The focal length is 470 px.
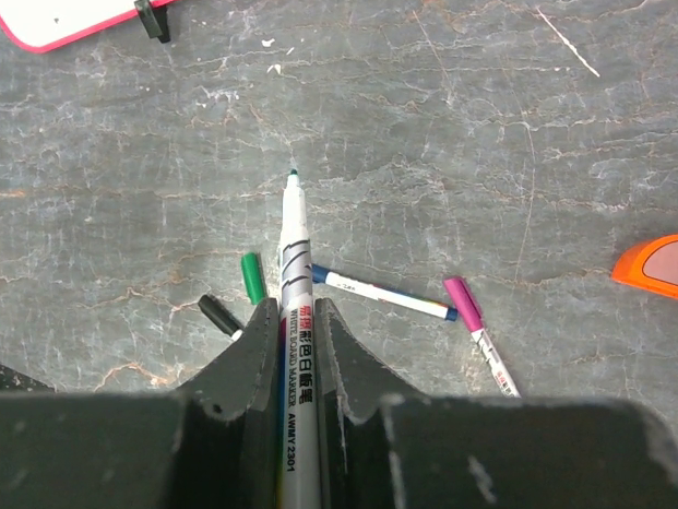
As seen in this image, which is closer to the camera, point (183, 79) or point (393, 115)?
point (393, 115)

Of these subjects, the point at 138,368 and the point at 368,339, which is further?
the point at 138,368

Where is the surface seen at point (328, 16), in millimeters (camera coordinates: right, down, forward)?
(-9, -196, 387)

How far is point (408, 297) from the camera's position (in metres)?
0.356

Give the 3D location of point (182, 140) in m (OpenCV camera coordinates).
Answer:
(-0.138, -0.101, 0.407)

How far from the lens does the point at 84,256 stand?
1.381 ft

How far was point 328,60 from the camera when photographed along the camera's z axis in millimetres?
385

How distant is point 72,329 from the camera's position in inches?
16.51

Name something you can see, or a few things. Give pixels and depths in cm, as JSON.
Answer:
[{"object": "green marker", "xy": [294, 241], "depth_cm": 15.3}]

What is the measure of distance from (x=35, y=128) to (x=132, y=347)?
9.40 inches

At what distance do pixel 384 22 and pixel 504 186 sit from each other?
0.161 m

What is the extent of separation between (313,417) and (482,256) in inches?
11.00

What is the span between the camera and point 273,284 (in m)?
0.384

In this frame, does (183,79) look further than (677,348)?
Yes

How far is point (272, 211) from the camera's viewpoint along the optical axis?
15.27 inches

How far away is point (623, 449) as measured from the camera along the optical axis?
33mm

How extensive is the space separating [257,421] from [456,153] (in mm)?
327

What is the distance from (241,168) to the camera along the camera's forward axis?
1.296 ft
